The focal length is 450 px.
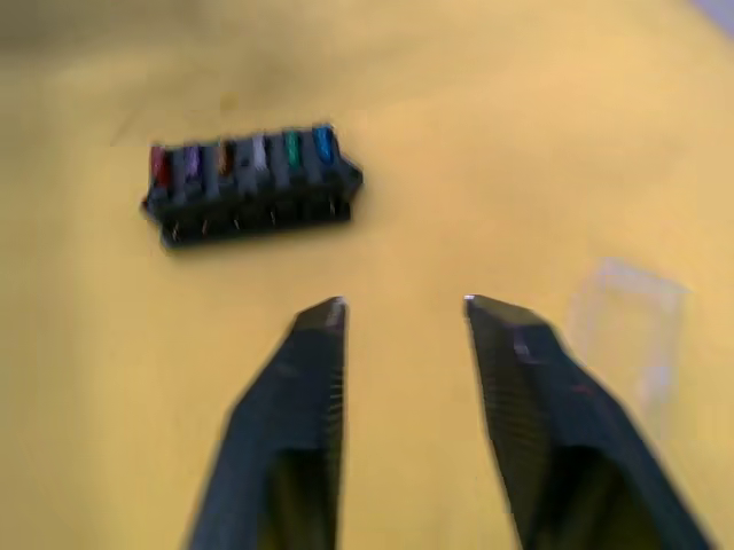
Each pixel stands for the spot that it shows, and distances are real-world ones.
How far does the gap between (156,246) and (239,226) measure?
0.043m

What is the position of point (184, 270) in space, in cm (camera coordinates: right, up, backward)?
(-8.6, 0.2, -21.2)

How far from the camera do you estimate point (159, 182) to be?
198 mm

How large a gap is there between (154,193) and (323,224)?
77 mm

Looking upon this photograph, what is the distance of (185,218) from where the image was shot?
20.4cm

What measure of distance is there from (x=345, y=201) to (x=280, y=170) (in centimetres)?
3.3

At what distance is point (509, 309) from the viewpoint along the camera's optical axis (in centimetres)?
8.6

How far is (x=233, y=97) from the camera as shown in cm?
26.2

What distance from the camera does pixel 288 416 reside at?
6.2 cm

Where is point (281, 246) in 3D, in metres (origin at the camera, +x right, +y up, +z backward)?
(-0.041, 0.013, -0.219)

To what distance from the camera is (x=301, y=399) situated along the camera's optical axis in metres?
0.065

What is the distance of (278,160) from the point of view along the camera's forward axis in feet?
0.681

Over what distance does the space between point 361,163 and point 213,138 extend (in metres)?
0.083

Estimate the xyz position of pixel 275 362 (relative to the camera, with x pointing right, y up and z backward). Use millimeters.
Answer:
(-15, -14, -72)

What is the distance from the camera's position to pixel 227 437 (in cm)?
6.2

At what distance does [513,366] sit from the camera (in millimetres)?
73
